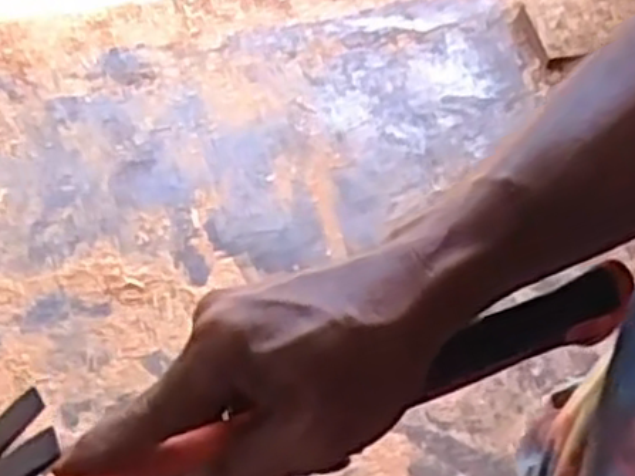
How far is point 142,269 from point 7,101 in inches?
19.93

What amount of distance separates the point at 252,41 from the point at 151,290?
71.0 centimetres

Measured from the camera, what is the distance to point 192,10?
2.176 m

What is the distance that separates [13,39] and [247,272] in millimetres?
770

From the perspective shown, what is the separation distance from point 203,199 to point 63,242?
0.911 feet

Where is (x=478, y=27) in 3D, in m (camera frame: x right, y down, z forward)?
(0.353, -0.470, 2.223)

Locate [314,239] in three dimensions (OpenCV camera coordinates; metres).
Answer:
(-0.008, 0.002, 1.835)

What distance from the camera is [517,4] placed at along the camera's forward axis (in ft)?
7.445

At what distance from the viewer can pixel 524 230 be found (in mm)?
402

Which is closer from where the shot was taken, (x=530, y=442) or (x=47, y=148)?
(x=530, y=442)

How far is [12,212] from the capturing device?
69.63 inches

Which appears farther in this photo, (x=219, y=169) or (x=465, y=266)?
(x=219, y=169)

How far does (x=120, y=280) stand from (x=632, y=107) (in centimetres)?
139.1

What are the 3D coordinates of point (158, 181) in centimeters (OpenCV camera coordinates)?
(-30.9, -11.0, 185.8)

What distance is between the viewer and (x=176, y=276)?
173.0 cm

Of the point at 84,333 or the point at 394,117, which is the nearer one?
the point at 84,333

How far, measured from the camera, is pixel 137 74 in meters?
2.010

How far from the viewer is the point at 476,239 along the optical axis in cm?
39.4

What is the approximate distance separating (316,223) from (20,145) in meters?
0.606

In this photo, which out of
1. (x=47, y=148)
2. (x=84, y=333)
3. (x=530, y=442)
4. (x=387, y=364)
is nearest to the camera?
(x=387, y=364)

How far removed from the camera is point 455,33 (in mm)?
2206

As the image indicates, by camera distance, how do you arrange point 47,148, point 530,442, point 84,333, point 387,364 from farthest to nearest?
point 47,148 → point 84,333 → point 530,442 → point 387,364

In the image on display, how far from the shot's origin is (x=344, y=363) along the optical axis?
37.7cm
